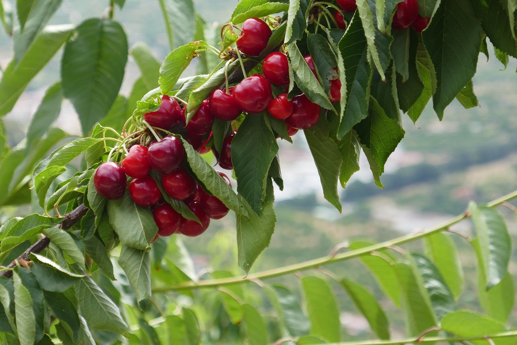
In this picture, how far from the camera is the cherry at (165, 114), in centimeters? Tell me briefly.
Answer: Somewhere near 49.0 cm.
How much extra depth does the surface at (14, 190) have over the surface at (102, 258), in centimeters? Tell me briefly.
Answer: Something like 26.5 cm.
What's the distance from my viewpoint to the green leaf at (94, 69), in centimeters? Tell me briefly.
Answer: The camera is 69.7 cm from the green leaf at (94, 69).
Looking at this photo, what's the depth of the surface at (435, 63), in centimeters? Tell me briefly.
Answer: Maybe 47.0 cm.
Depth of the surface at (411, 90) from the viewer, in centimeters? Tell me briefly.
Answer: About 48.8 cm from the camera.
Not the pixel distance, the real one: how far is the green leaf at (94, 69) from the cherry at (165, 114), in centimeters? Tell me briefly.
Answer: approx 23.3 cm
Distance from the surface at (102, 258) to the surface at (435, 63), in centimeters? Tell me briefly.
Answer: I'd say 24.4 cm.
